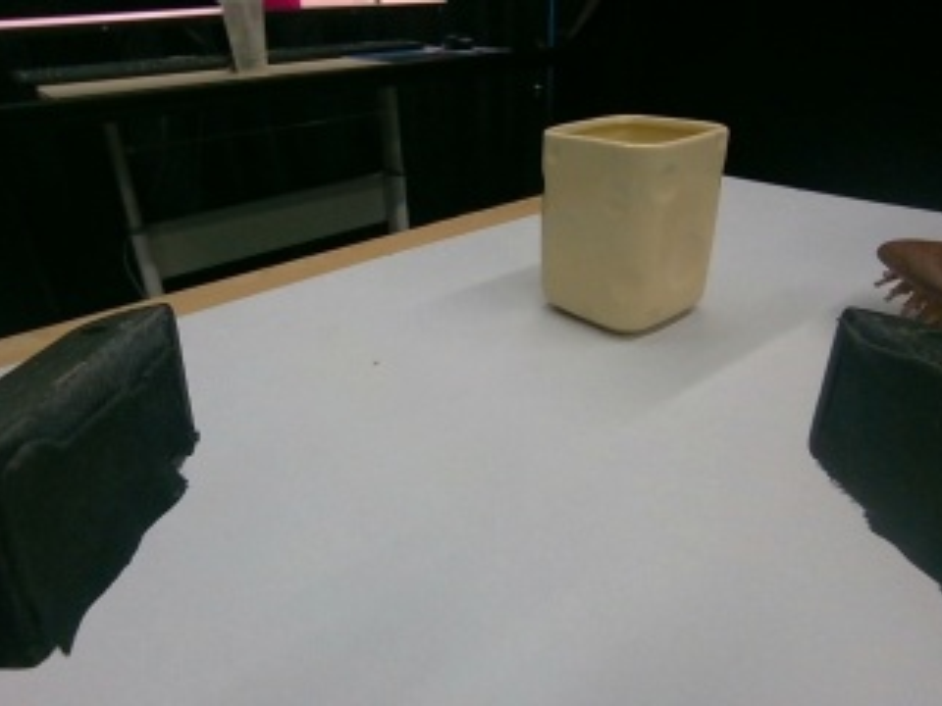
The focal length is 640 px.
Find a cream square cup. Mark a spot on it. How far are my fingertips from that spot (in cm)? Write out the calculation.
Where the fingertips would meet: pixel (513, 364), depth ≈ 11.2 cm
Cream square cup: pixel (631, 166), depth ≈ 32.5 cm
Forward = object depth − fingertip depth = 32.5 − 11.2 = 21.3 cm
Right of the fingertips ≈ 7.9 cm
Down from the fingertips ≈ -9.8 cm
Straight-line distance = √(forward² + right² + down²) = √(21.3² + 7.9² + (-9.8)²) = 24.7 cm
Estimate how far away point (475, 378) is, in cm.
34.7
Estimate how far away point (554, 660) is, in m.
0.195
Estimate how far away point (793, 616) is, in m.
0.205
